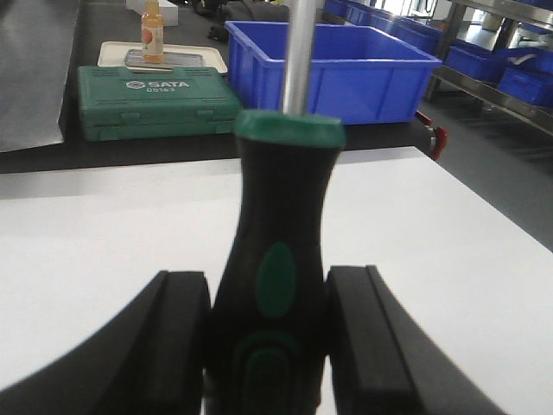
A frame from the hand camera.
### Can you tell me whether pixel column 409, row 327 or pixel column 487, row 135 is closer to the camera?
pixel column 409, row 327

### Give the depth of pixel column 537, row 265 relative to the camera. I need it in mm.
770

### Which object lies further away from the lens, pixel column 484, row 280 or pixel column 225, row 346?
pixel column 484, row 280

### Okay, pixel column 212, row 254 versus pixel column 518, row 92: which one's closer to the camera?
pixel column 212, row 254

